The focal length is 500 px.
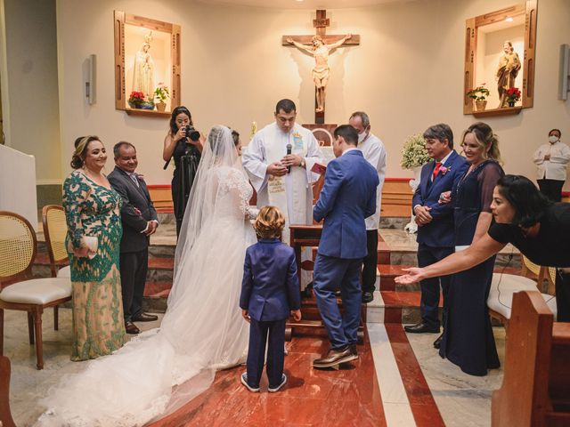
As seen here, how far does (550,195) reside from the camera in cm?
708

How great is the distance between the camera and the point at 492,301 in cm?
324

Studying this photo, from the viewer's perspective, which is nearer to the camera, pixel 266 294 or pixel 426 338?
pixel 266 294

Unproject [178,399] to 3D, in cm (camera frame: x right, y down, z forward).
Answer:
(-61, 107, 288)

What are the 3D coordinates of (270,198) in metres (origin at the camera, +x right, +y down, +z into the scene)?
(-0.13, -0.13, 4.39)

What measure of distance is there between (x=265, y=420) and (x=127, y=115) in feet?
19.6

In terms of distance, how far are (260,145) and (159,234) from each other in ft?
8.01

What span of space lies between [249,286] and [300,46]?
236 inches

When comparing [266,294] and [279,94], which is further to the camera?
[279,94]

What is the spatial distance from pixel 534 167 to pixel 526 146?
330 mm

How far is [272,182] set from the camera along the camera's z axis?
14.4 feet

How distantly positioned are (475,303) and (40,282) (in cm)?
311

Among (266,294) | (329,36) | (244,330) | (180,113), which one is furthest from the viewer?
(329,36)

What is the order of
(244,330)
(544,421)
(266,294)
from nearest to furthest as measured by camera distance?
(544,421) < (266,294) < (244,330)

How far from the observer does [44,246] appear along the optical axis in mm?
5879

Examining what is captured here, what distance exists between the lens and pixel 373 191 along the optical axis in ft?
11.4

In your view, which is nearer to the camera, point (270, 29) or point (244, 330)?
point (244, 330)

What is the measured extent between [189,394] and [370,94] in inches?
254

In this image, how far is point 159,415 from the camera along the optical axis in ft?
8.87

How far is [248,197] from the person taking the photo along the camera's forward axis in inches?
143

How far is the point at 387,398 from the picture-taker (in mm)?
2975

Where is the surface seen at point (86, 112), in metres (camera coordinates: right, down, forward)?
(-2.89, -1.47, 7.34)

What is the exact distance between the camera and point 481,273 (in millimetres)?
3252
